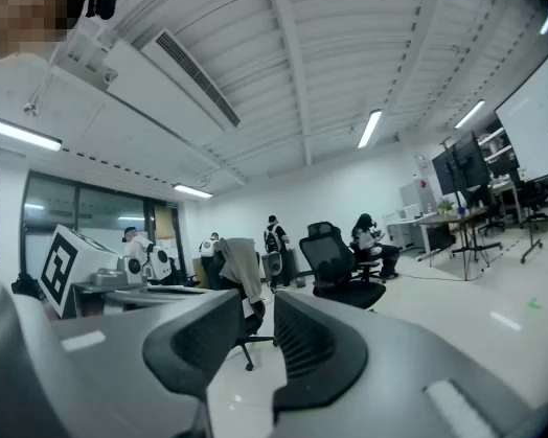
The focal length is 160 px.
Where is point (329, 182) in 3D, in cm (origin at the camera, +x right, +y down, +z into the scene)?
(129.8, -83.3, 351.4)

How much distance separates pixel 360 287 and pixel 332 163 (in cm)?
302.0

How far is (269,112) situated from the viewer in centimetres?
206.4

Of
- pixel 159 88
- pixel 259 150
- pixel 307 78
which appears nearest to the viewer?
pixel 159 88

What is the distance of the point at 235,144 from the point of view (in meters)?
2.60

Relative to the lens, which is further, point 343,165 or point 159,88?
point 343,165

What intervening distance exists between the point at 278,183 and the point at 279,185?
61 millimetres

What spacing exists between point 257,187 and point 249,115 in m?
2.06

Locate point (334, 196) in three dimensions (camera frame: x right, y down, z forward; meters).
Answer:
(1.359, -0.509, 3.452)

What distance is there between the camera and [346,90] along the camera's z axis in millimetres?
1845

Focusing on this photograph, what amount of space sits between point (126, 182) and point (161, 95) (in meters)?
2.35

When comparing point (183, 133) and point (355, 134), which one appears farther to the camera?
point (355, 134)

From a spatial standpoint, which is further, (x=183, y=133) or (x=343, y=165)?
(x=343, y=165)

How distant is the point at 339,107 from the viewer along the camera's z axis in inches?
85.64

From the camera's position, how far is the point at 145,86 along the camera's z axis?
95.1cm

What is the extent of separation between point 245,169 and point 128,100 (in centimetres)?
270.2

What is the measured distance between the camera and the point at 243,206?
13.072 ft

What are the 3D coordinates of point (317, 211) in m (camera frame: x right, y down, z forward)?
(0.978, -0.161, 3.507)

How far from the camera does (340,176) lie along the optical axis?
3460 millimetres

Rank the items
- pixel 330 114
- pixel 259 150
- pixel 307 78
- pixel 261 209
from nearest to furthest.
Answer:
pixel 307 78 → pixel 330 114 → pixel 259 150 → pixel 261 209

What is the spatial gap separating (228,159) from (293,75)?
197.7cm

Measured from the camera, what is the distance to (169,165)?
246.5 cm

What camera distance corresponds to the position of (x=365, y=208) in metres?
3.22
